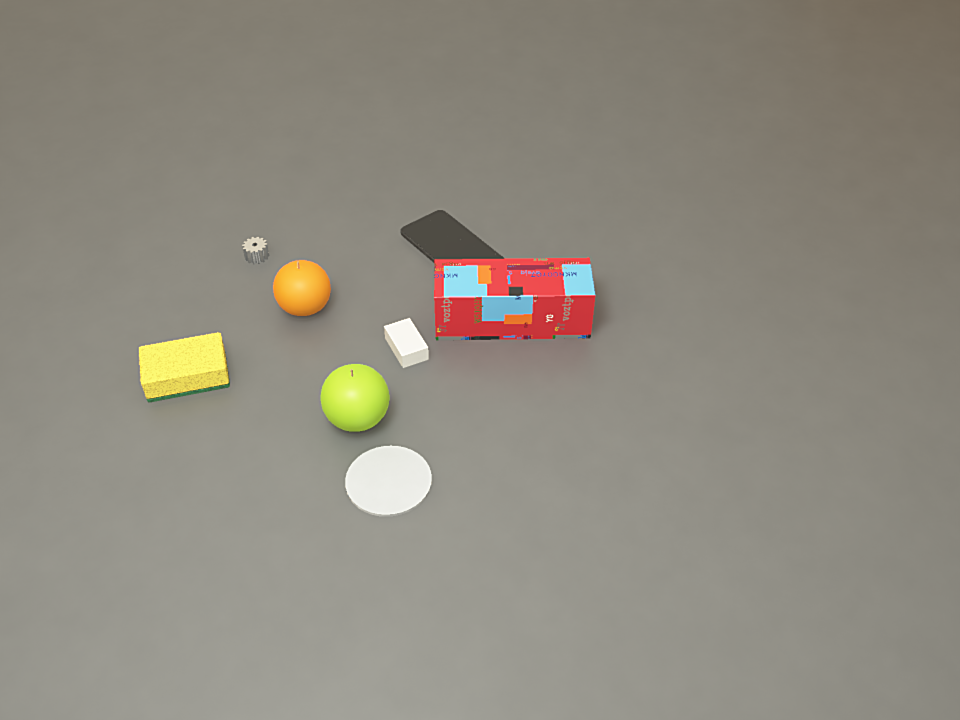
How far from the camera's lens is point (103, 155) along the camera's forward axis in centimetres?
157.0

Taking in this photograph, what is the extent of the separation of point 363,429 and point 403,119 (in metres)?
0.666

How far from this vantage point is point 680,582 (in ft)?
3.440

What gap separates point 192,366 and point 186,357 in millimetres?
18

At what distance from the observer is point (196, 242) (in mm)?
1425

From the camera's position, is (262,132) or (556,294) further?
(262,132)

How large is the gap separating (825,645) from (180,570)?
0.651m

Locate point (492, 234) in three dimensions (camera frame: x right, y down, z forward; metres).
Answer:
(0.018, -0.176, 1.440)

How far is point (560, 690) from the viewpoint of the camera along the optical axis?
966mm

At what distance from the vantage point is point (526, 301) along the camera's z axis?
1246 millimetres

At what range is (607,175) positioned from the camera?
1538 millimetres

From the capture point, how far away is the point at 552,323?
4.180 ft

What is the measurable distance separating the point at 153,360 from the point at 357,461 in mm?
282

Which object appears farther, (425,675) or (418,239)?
(418,239)

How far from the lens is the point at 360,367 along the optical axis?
1.163 metres

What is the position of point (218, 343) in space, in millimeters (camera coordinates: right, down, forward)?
(-315, -20, 1236)
